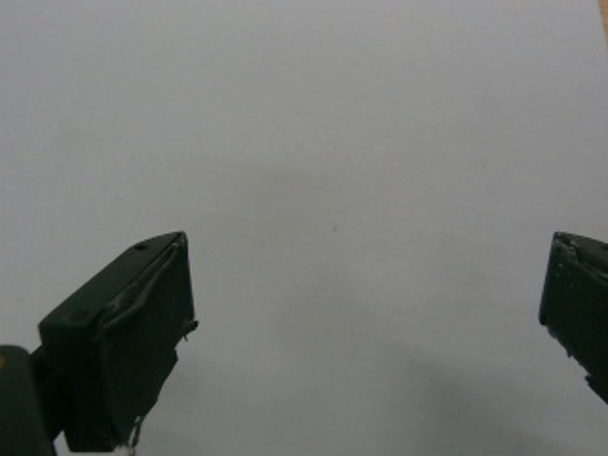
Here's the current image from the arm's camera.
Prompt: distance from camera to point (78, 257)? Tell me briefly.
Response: 15.0 centimeters.

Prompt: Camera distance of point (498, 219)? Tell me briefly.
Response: Point (498, 219) sits about 15.8 centimeters away.

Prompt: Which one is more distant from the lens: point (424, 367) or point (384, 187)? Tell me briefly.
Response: I think point (384, 187).

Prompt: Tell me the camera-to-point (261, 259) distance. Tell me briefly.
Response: About 14.9 centimeters from the camera.

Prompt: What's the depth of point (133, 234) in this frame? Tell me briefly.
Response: 15.5 centimeters.

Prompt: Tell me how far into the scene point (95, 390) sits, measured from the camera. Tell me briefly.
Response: 6.2 centimeters or so.

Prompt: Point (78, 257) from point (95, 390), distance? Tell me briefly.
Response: Around 10.1 centimeters, point to point.

